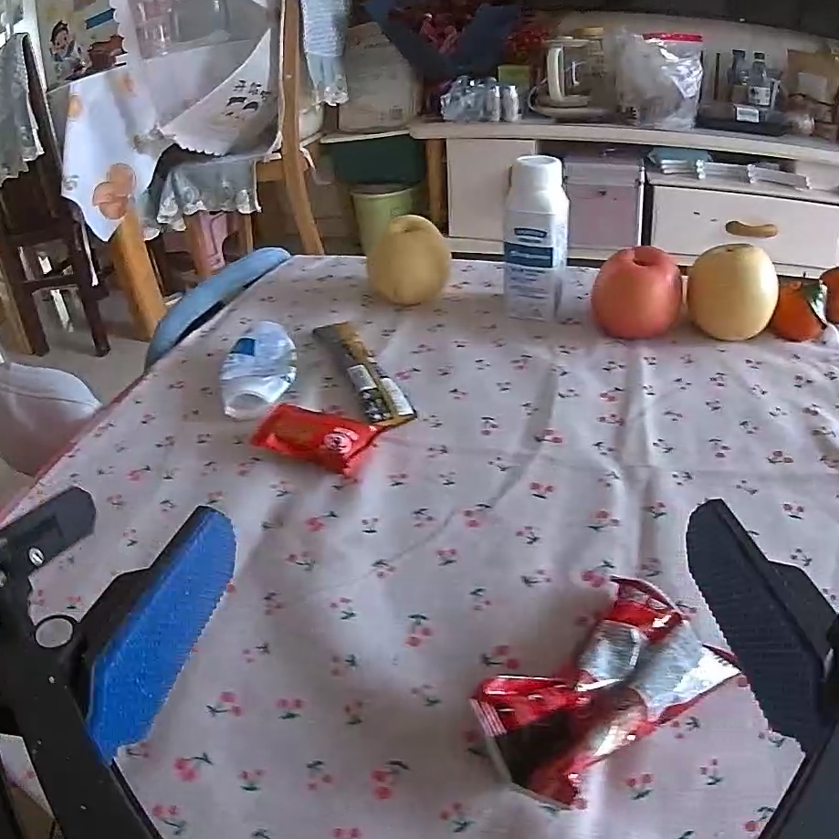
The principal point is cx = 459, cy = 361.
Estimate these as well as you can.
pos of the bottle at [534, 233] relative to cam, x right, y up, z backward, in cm 5.5, 9.7, -44.1
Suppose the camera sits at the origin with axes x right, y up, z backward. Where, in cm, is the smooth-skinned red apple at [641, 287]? 13.5, 5.2, -41.6
